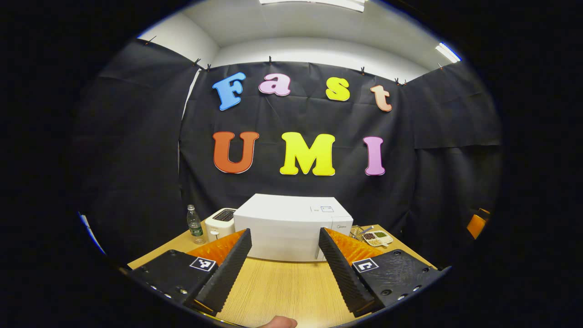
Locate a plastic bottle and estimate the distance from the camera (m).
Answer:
[195, 224], 0.448 m

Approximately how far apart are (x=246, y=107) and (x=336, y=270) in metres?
0.96

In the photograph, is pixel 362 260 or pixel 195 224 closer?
pixel 362 260

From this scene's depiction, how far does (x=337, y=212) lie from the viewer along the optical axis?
469 mm

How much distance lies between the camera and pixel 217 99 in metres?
0.82

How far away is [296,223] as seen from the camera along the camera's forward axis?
1.335ft

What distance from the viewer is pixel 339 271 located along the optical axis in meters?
0.07

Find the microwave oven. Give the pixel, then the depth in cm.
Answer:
(294, 226), 40.8 cm

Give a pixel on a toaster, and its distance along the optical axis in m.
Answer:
[220,223], 0.464 m

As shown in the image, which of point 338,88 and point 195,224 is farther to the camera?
point 338,88

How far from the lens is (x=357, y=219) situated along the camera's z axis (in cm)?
81.9

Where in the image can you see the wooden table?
(282, 287)

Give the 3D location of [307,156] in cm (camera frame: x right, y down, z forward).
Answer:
(10.9, -6.3, 84.2)

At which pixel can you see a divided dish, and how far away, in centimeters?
(378,237), 55.1 centimeters

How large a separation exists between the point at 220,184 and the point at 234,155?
0.730 feet

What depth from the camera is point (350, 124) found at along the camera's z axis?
84.5 centimetres

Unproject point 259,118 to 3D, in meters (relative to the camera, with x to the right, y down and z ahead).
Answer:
(-0.180, -0.332, 0.844)

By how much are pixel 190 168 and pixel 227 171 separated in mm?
265

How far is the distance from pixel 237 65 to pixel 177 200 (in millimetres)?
1171

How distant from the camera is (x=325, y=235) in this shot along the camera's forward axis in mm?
130

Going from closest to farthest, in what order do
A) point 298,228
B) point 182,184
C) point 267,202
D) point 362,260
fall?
point 362,260 < point 298,228 < point 267,202 < point 182,184

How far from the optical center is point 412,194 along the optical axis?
0.81 meters
